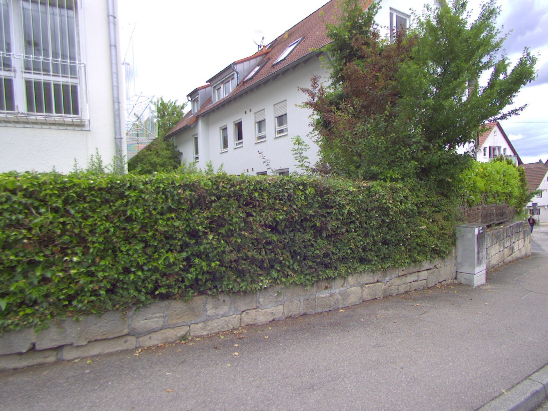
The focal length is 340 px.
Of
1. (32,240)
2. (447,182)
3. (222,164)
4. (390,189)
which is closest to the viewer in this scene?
(32,240)

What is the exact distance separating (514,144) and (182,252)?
48633 millimetres

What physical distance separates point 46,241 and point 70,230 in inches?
9.1

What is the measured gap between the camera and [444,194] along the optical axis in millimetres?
6298

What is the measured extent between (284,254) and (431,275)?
327 cm

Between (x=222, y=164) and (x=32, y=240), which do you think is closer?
(x=32, y=240)

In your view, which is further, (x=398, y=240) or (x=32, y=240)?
(x=398, y=240)

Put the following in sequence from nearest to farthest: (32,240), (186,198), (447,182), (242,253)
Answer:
1. (32,240)
2. (186,198)
3. (242,253)
4. (447,182)

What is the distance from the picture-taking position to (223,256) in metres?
3.47

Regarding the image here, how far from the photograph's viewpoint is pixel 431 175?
591 cm

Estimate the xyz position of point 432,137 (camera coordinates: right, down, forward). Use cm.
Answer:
(284, -118, 617)

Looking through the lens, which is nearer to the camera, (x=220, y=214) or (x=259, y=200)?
(x=220, y=214)

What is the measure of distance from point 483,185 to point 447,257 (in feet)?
12.9

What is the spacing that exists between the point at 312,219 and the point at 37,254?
2.92 meters

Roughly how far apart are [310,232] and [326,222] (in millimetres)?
250

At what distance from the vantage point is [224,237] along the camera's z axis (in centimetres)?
360

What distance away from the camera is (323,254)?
4.52 m

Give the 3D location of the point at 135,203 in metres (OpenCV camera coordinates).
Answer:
(-1.28, -0.02, 3.06)

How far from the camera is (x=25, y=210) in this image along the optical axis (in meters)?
2.66

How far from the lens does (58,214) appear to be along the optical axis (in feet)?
9.09

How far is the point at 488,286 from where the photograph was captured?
629 centimetres

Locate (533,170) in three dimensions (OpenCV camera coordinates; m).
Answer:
(46.51, -6.06, 62.05)

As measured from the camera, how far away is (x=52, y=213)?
273 cm
